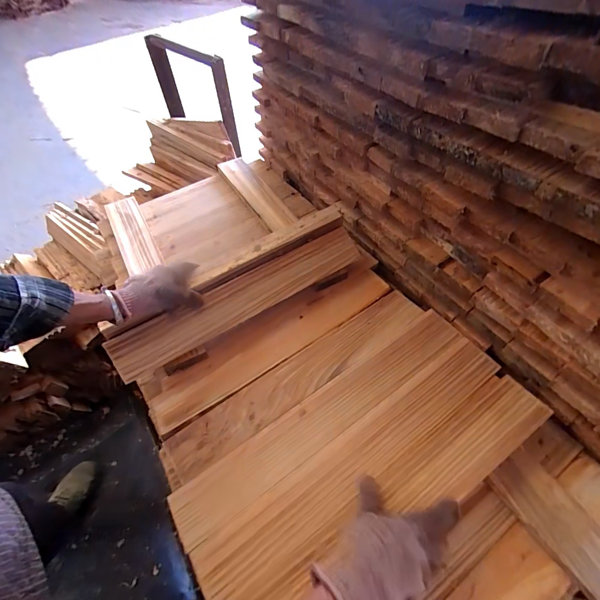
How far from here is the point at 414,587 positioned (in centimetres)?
34.3

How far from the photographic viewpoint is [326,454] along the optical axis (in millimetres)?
473

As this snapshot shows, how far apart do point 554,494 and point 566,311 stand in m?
0.244

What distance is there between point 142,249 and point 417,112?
0.603m

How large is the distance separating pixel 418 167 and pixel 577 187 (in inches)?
8.72

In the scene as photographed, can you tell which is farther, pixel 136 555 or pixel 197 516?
pixel 136 555

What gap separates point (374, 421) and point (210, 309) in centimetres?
32.0

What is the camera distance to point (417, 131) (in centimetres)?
47.9

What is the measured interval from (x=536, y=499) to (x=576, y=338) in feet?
0.724

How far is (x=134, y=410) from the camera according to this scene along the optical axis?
1115 mm

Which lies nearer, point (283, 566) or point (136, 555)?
point (283, 566)

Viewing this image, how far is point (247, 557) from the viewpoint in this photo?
0.408m

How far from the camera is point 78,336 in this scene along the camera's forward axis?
1013 millimetres

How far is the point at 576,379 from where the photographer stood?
1.465ft

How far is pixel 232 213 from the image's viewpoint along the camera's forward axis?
80.4 cm

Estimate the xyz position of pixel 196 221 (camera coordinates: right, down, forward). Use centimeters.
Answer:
(-24.7, -18.8, 79.5)

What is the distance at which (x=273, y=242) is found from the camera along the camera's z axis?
2.005 ft

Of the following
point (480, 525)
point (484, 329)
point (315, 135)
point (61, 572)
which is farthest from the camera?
point (61, 572)

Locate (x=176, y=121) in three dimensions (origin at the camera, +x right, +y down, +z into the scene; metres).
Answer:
(-0.455, -0.658, 1.233)

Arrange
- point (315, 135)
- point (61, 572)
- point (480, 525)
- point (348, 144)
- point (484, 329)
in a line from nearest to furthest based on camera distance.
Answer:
point (480, 525)
point (484, 329)
point (348, 144)
point (315, 135)
point (61, 572)

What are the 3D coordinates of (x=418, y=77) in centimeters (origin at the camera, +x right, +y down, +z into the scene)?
(16.1, -30.2, 45.3)

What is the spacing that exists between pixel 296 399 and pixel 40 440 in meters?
1.070

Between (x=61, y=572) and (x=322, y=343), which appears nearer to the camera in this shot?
(x=322, y=343)
